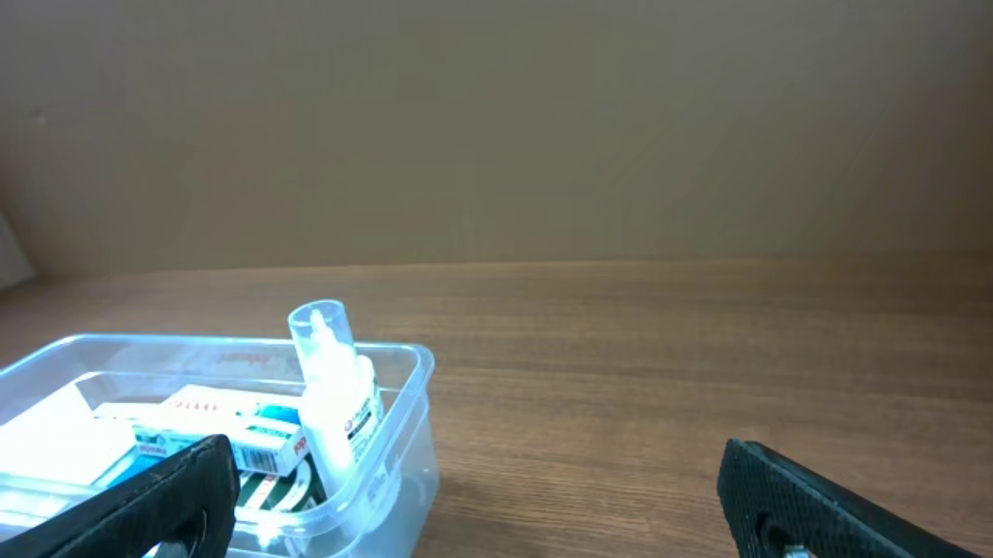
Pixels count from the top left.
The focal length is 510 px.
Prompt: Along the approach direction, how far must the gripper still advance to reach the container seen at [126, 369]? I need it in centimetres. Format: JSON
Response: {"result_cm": 25}

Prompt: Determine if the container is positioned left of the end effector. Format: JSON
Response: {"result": true}

